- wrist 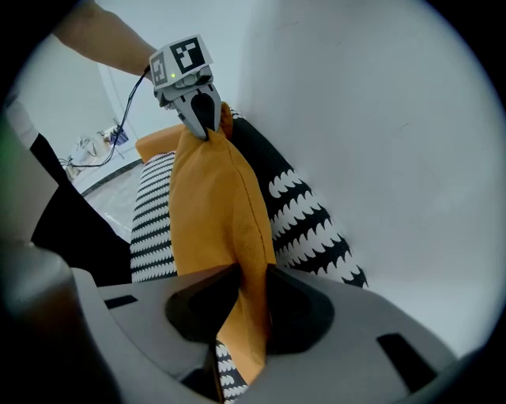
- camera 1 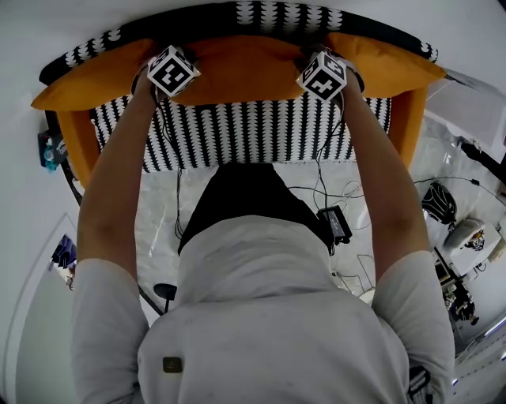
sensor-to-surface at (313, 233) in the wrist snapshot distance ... 20 cm
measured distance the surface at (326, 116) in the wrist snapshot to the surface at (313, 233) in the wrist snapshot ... 21 cm
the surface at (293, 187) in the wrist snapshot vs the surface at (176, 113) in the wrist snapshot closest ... the surface at (293, 187) in the wrist snapshot
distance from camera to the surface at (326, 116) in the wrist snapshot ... 16 cm
